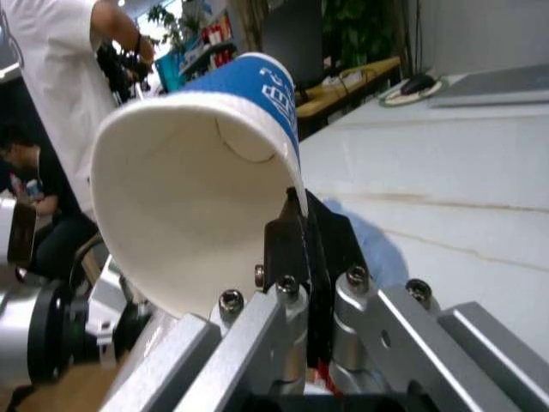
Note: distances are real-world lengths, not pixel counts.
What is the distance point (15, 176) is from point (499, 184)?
3.123m

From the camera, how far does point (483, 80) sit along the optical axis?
2.405 feet

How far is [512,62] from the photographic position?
6.851 ft

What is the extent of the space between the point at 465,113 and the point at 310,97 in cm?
114.4

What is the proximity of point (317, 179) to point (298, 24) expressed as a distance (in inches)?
41.86

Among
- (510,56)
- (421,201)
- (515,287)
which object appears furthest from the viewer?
(510,56)

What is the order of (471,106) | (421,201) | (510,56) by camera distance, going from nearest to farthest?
(421,201) → (471,106) → (510,56)

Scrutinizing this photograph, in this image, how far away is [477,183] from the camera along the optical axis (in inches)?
17.14

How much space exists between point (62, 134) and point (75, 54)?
0.788ft

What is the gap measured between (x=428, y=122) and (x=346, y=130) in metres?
0.238

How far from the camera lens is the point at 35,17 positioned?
0.942m

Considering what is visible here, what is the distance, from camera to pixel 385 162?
0.604 meters

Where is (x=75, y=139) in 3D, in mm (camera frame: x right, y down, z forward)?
(-793, -204, 1101)

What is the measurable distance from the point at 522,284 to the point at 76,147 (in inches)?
53.55

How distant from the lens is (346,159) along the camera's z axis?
697mm

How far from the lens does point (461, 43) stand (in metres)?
2.371

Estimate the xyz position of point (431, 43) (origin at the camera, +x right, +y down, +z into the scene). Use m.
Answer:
(1.488, -1.157, 2.590)

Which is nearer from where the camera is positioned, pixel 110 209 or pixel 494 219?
pixel 110 209

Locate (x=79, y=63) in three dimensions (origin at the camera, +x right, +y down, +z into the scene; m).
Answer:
(-0.741, -0.413, 1.046)

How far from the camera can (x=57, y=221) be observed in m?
2.122

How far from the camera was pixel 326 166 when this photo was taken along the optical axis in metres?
0.704

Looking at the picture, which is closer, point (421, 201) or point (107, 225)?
point (107, 225)

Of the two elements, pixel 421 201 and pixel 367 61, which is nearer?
pixel 421 201
